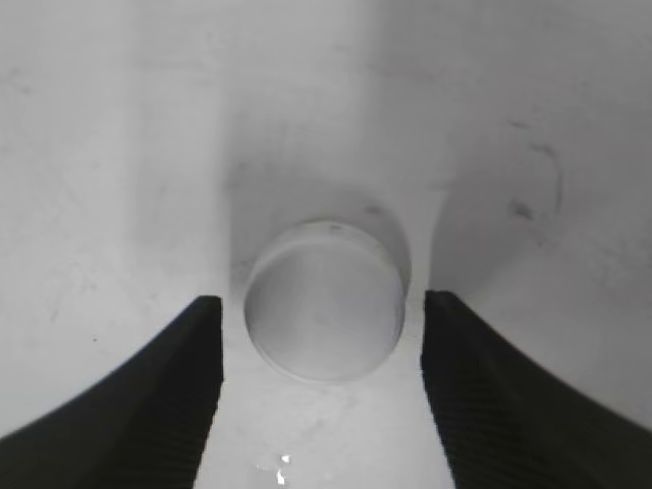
Of the two, point (16, 422) and point (476, 402), the farther is point (16, 422).
distance from point (593, 429) to point (181, 430) is roughly 6.8 centimetres
Point (137, 295) has a depth from the camera of 14.2 centimetres.
